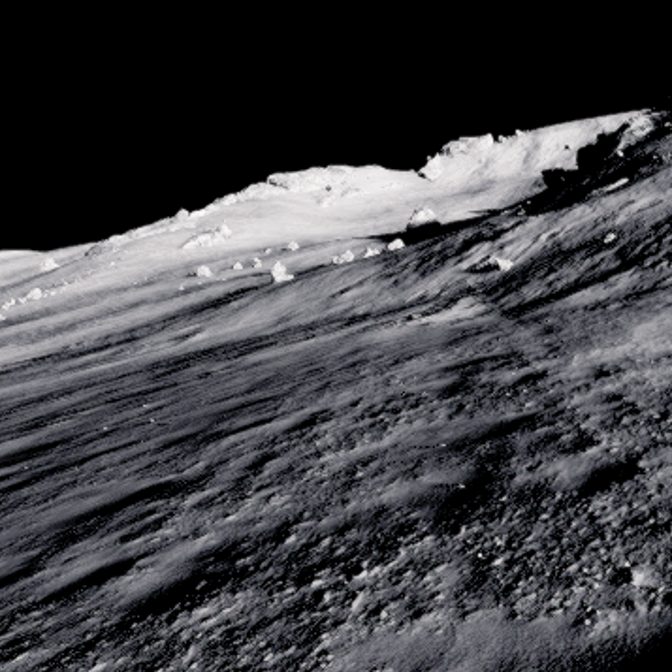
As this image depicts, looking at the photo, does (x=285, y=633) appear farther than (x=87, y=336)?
No

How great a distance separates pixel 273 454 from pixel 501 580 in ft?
14.3

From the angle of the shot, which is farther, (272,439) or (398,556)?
(272,439)

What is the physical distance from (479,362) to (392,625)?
7395 mm

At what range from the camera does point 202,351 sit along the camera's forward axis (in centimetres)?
2555

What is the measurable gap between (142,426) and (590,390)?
8.11m

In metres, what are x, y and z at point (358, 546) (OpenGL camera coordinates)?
(0.20, -1.50, -4.54)

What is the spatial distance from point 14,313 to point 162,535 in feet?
290

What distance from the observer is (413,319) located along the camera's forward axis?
778 inches

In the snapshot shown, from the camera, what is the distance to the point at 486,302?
68.0 ft

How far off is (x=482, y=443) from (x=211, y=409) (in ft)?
22.1

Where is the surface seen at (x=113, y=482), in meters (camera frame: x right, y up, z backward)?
(-2.64, -1.75, -8.17)

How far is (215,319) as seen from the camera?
35.6 metres

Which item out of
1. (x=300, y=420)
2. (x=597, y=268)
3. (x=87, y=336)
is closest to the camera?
(x=300, y=420)

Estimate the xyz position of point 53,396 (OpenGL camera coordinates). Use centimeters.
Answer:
(-877, -178, -2126)

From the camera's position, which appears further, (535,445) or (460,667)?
(535,445)

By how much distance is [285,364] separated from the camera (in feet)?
51.0

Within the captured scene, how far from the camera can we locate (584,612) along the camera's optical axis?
3.03 m

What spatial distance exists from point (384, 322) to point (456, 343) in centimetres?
743

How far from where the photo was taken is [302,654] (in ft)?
11.2

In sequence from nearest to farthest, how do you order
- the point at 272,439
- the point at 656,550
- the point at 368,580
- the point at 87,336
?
the point at 656,550 → the point at 368,580 → the point at 272,439 → the point at 87,336

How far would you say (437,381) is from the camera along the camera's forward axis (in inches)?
378

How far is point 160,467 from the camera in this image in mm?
8310
